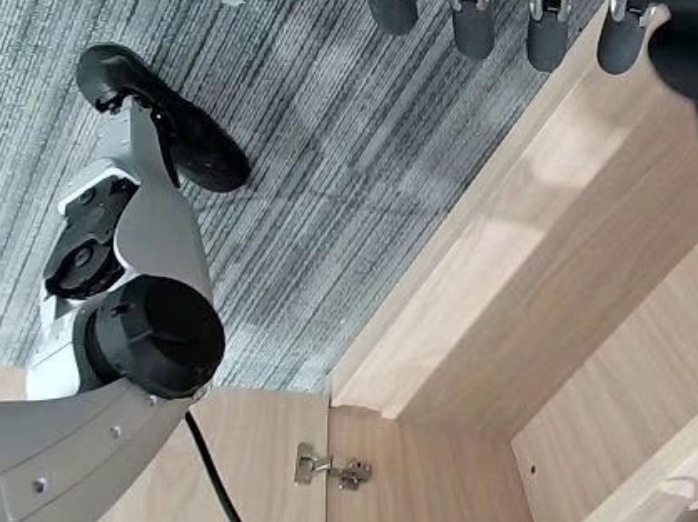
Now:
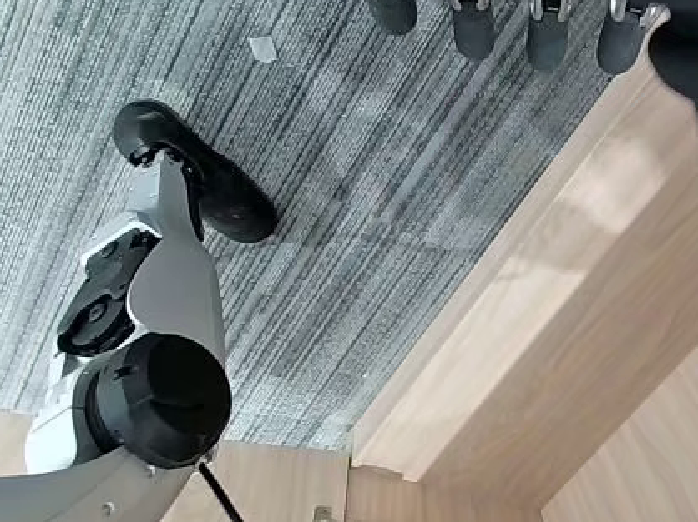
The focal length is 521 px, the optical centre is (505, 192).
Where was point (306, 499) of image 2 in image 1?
[288, 438]
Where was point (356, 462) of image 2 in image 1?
[335, 403]
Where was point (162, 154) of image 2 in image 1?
[130, 99]
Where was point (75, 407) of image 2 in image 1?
[76, 343]
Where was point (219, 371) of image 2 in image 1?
[210, 310]
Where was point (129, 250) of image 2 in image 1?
[109, 197]
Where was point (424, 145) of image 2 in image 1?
[398, 94]
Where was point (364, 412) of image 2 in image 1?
[342, 357]
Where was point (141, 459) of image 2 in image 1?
[142, 389]
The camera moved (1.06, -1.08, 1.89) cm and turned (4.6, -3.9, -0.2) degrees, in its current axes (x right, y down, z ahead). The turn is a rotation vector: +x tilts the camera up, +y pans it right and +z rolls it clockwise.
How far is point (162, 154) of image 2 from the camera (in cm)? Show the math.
Match in image 1: (130, 99)
Lens distortion: small
With the camera's turn undone = (130, 99) rotated by (-4.6, 3.9, 0.2) degrees = (185, 144)
Disparity in x = 185 − 162 = 23 px
Pixels from centre = 185 − 505 = -320 px
Depth = (focal length × move right − pixels from centre × move ahead) ÷ disparity = (521 × 1.06 − (-320) × 1.89) ÷ 23 = (552.26 − (-604.8)) ÷ 23 = 1157.06 ÷ 23 = 50.3 cm
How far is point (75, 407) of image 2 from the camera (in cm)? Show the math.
Match in image 1: (76, 343)
Lens distortion: small
With the camera's turn undone = (76, 343) rotated by (-4.6, 3.9, 0.2) degrees = (122, 379)
Disparity in x = 122 − 75 = 47 px
Pixels from centre = 122 − 505 = -383 px
Depth = (focal length × move right − pixels from centre × move ahead) ÷ disparity = (521 × 1.06 − (-383) × 1.89) ÷ 47 = (552.26 − (-723.87)) ÷ 47 = 1276.13 ÷ 47 = 27.2 cm
